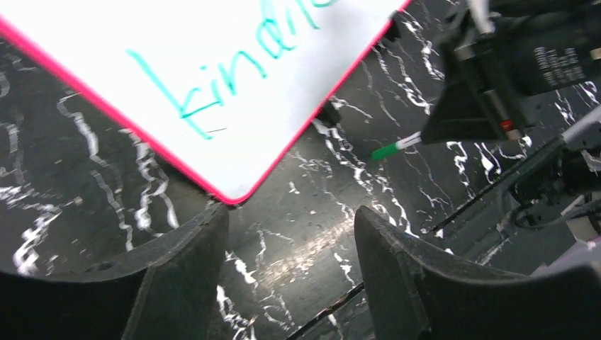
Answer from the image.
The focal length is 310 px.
viewer distance to the point at column 549, row 145: 43.7 cm
farthest of the point at column 145, row 99 and the point at column 297, row 217: the point at column 297, row 217
the point at column 441, row 156 observed depth: 39.6 cm
depth at the point at column 303, row 260: 33.8 cm
the point at column 303, row 260 to the point at column 366, row 155 straight line: 14.5 cm
